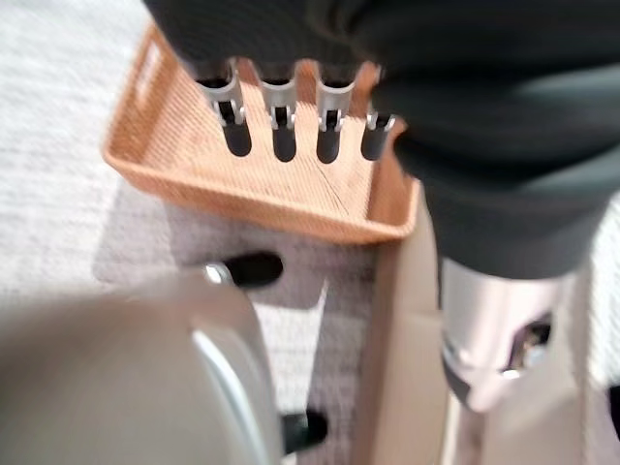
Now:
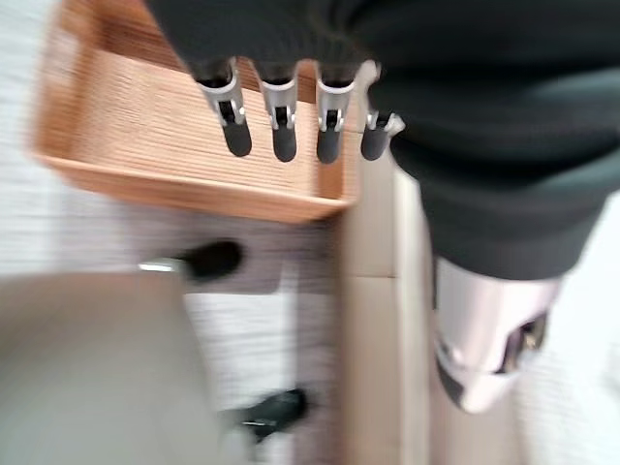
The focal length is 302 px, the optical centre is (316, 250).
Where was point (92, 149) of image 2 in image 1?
[163, 154]
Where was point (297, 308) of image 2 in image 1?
[330, 329]
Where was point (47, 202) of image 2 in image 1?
[111, 199]
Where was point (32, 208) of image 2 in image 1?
[96, 202]
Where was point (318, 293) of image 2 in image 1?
[352, 316]
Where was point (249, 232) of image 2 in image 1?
[292, 247]
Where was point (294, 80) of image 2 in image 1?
on the gripper
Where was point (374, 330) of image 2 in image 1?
[415, 367]
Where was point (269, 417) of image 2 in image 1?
[290, 439]
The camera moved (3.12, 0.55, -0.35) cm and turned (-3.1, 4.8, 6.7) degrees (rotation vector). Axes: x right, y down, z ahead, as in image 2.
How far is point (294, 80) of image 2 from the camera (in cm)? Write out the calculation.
Same point in image 1: it moves with the camera, so can't triangulate
Estimated depth: about 13.9 cm
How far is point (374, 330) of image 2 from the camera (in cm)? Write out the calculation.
Same point in image 1: (415, 367)
Lens distortion: small
With the camera's turn undone = (415, 367) rotated by (3.1, -4.8, -6.7) degrees = (398, 336)
Shift in x = 398 - 374 = 24 px
Pixels from centre = 398 - 316 = 82 px
Depth = (focal length * move right - pixels from centre * move ahead) / shift = (302 * 3.12 - 82 * (-0.35)) / 24 = (942.24 - (-28.7)) / 24 = 970.94 / 24 = 40.5 cm
